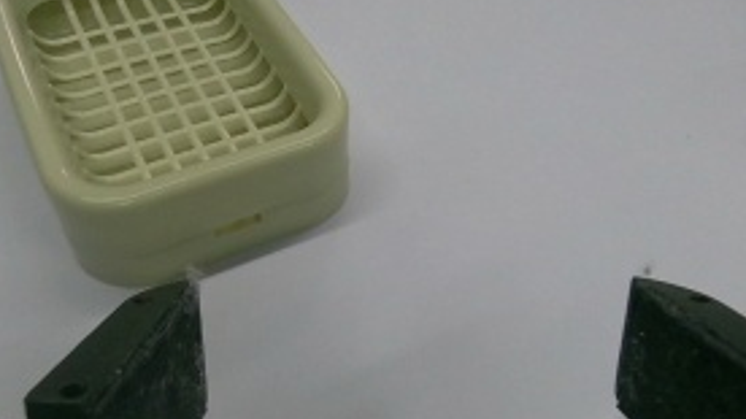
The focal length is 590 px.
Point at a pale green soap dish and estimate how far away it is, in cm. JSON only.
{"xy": [182, 101], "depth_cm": 19.1}
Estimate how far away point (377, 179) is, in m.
0.195
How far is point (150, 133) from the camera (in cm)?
18.1
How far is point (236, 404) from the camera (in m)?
0.150
